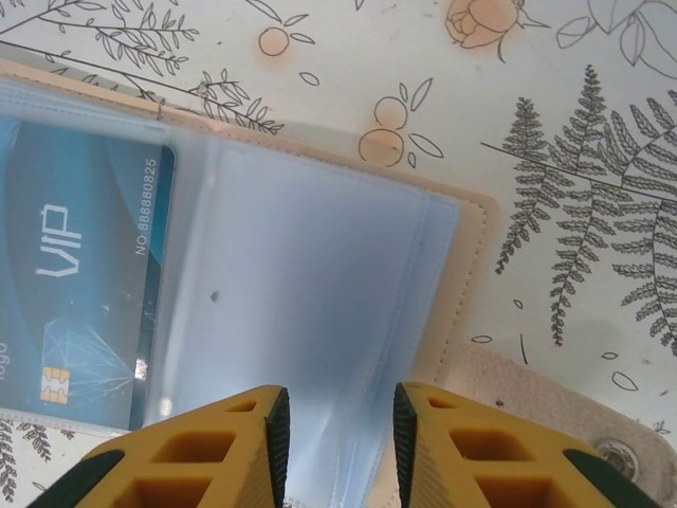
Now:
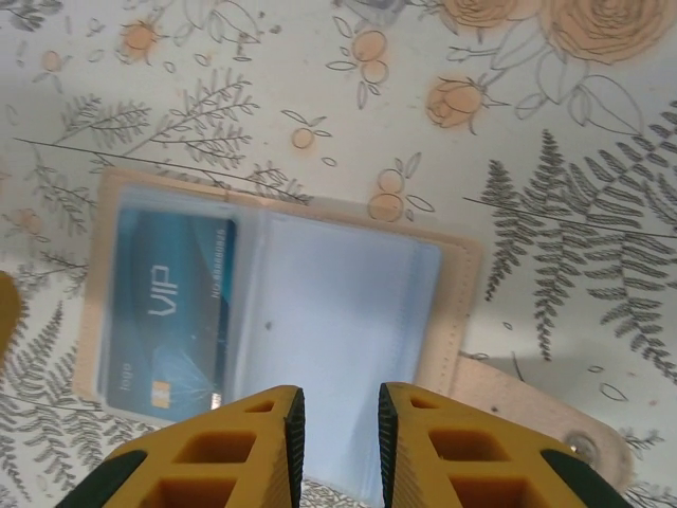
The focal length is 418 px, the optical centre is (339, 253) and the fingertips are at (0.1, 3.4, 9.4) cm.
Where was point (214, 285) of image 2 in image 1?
[139, 237]
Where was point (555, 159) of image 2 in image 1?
[596, 104]
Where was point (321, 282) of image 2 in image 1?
[290, 240]
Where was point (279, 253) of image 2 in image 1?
[235, 198]
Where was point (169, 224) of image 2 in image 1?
[70, 146]
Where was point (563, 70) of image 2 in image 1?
out of view
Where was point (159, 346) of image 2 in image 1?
[53, 320]
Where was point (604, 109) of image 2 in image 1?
[660, 46]
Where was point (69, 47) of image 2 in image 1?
out of view
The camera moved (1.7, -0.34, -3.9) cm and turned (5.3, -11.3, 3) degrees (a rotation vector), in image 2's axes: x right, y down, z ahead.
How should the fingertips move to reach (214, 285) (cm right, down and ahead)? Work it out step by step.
Same point in image 1: (139, 237)
Lens distortion: small
Corrected for the turn = (139, 237) rotated by (-5.3, 11.3, -3) degrees = (233, 283)
Parallax in x = 233 - 214 = 19 px
Pixels from centre = 233 - 339 = -106 px
Depth = (focal length · move right - pixels from centre · move ahead) / parallax = (418 · 1.7 - (-106) · (-3.9)) / 19 = (710.6 - 413.4) / 19 = 297.2 / 19 = 15.6 cm
Right of the camera = (x - centre x) · depth / focal length = (214 - 339) · 15.6 / 418 = -4.7 cm
Down from the camera = (y - centre y) · depth / focal length = (285 - 253) · 15.6 / 418 = 1.2 cm
From the fingertips = (right, down, depth) - fingertips = (-4.7, 1.2, 15.6) - (0.1, 3.4, 9.4) = (-4.8, -2.2, 6.2) cm
Between the fingers? no
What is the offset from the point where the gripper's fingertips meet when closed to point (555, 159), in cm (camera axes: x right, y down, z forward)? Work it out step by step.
Same point in image 1: (596, 104)
Lens distortion: small
Corrected for the turn = (596, 104) rotated by (-5.3, 11.3, -3) degrees = (707, 110)
Parallax in x = 707 - 555 = 152 px
Pixels from centre = 707 - 339 = 368 px
Depth = (focal length · move right - pixels from centre · move ahead) / parallax = (418 · 1.7 - 368 · (-3.9)) / 152 = (710.6 - (-1435.2)) / 152 = 2145.8 / 152 = 14.1 cm
Right of the camera = (x - centre x) · depth / focal length = (555 - 339) · 14.1 / 418 = 7.3 cm
Down from the camera = (y - centre y) · depth / focal length = (159 - 253) · 14.1 / 418 = -3.2 cm
From the fingertips = (right, down, depth) - fingertips = (7.3, -3.2, 14.1) - (0.1, 3.4, 9.4) = (7.2, -6.6, 4.7) cm
Between the fingers? no
